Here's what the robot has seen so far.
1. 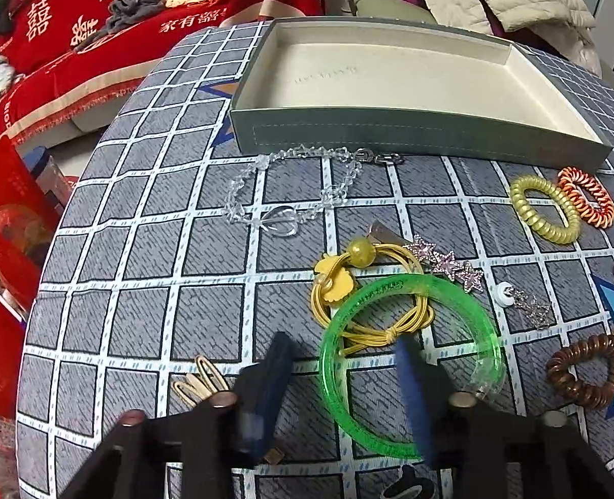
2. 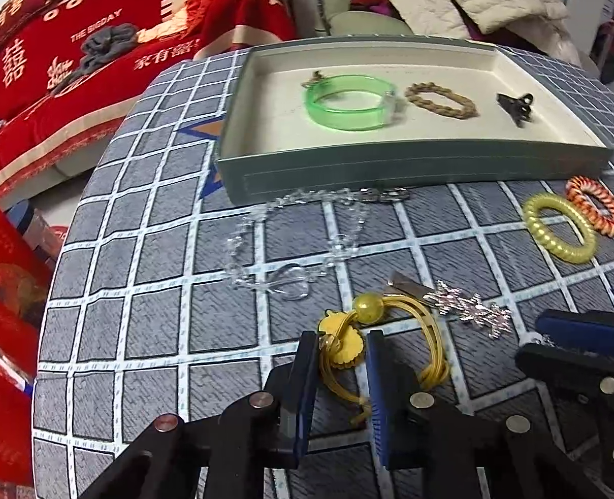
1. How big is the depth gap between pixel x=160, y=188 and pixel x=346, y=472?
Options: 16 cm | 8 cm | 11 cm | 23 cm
11 cm
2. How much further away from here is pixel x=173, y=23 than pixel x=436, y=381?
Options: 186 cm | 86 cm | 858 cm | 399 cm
86 cm
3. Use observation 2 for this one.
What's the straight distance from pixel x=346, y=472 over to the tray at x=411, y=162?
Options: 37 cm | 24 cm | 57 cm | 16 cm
16 cm
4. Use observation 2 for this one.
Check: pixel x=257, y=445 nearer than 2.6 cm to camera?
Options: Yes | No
No
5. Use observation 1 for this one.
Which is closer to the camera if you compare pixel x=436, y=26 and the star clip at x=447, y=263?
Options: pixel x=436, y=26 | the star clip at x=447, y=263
the star clip at x=447, y=263
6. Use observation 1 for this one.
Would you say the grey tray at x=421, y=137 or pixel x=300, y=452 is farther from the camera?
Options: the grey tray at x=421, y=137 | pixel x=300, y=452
the grey tray at x=421, y=137
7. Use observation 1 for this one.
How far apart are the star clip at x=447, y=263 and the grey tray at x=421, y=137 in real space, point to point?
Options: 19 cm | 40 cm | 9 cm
9 cm
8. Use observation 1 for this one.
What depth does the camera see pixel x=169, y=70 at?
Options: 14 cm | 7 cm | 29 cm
29 cm
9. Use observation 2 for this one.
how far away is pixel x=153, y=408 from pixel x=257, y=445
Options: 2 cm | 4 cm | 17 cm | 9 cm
9 cm
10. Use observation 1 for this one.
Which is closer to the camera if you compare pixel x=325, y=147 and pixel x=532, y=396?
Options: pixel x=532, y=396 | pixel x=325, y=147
pixel x=532, y=396
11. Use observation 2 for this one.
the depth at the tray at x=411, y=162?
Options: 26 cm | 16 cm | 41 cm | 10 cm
16 cm
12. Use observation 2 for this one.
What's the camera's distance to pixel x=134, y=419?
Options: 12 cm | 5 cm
12 cm
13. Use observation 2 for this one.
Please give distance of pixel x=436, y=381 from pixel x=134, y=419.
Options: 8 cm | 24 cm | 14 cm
14 cm
